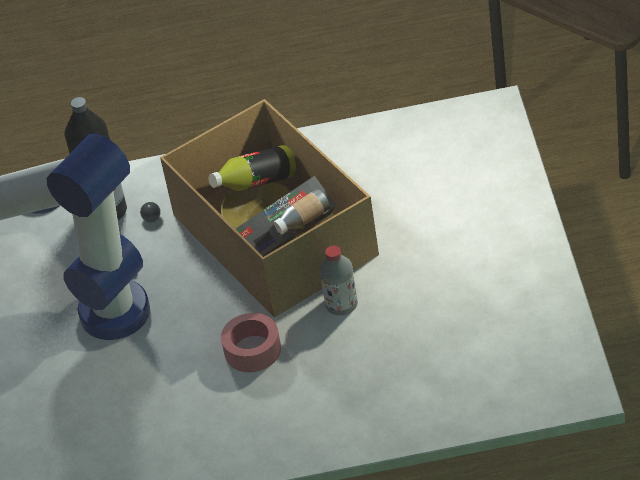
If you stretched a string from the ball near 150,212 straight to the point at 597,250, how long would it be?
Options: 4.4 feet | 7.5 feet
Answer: 4.4 feet
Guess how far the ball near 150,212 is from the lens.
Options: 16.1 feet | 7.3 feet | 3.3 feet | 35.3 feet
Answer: 16.1 feet
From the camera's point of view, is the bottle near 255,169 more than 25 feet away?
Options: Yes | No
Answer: No
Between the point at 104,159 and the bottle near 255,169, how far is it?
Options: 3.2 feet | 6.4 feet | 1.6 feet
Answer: 1.6 feet
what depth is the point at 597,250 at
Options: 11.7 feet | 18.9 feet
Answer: 18.9 feet
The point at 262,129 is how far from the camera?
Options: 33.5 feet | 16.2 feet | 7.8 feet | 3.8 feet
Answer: 16.2 feet
